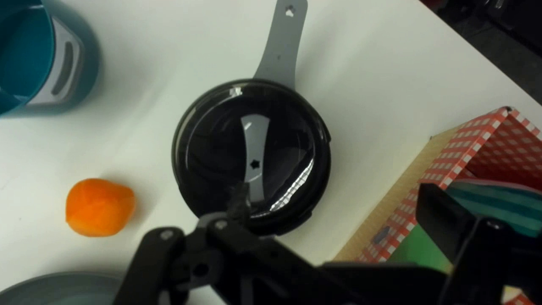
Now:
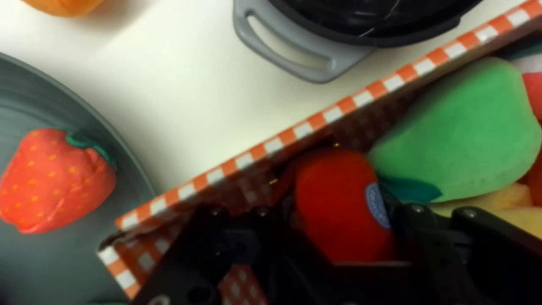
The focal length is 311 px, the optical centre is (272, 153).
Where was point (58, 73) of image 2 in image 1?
[113, 260]
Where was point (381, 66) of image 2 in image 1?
hidden
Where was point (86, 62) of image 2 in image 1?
[127, 248]
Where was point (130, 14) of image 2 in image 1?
[146, 214]
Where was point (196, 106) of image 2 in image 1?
hidden
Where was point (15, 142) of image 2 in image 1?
out of view
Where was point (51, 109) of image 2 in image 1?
[115, 284]
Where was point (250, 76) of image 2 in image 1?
hidden
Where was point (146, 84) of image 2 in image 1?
hidden
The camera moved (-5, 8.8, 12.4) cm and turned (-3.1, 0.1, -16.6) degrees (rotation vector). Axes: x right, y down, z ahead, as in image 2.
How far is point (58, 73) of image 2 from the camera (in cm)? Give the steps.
In image 1: (113, 260)
Lens distortion: small
Corrected for the turn = (113, 260) rotated by (3.1, -0.1, 16.6) degrees = (93, 193)
Parallax in y = 193 - 73 = 120 px
Pixels from centre = 193 - 153 = 40 px
Depth = (focal length * move down - pixels from centre * move ahead) / parallax = (311 * 8.8 - 40 * 12.4) / 120 = (2736.8 - 496) / 120 = 2240.8 / 120 = 18.7 cm
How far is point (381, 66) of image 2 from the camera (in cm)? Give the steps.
In image 1: hidden, so can't triangulate
Depth by eye ≈ 19.6 cm
